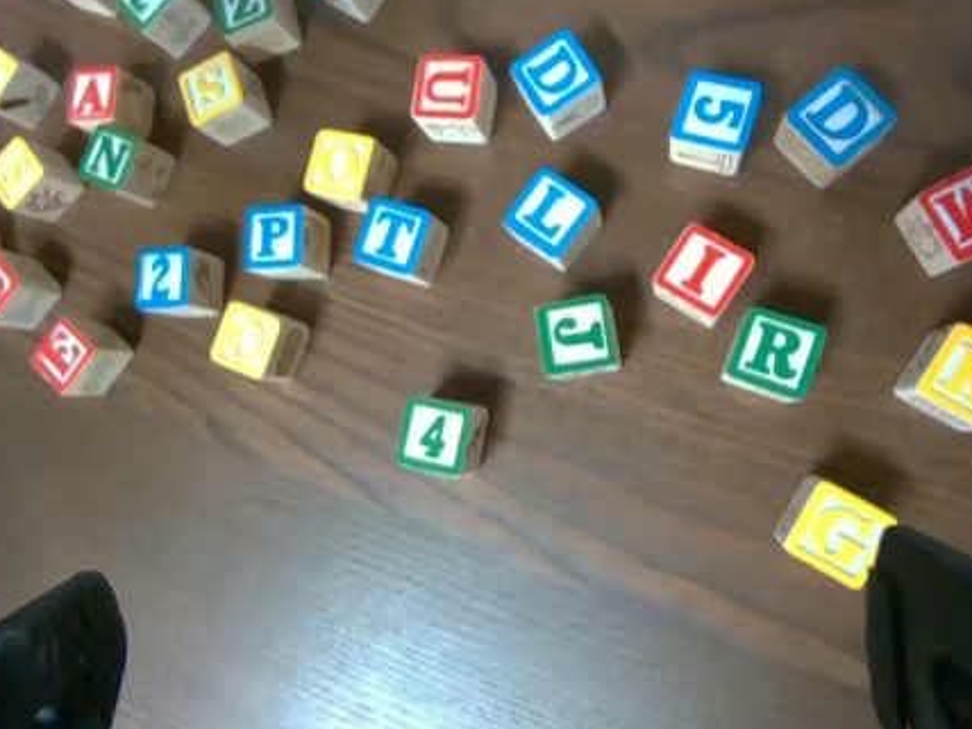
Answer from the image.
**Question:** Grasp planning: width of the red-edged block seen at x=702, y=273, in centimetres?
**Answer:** 2.9

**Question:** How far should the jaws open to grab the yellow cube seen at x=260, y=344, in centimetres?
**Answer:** 4.0

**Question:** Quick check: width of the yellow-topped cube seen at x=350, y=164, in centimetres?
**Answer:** 3.9

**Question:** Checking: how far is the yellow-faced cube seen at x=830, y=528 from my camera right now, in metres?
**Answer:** 0.270

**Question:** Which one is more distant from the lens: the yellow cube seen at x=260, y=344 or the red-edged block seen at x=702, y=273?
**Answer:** yellow cube

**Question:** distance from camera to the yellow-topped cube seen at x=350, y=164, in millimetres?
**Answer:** 338

